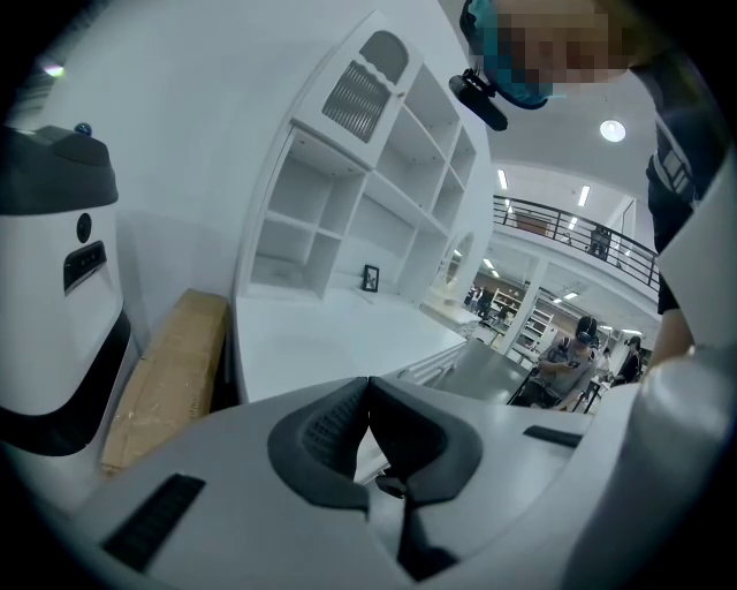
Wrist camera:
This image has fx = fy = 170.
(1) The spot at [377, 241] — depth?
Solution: roughly 40 in
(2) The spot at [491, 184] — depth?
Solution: roughly 67 in
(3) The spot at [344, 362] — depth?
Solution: roughly 15 in
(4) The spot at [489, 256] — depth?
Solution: roughly 195 in
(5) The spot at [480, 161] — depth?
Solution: roughly 54 in
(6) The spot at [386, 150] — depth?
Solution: roughly 30 in
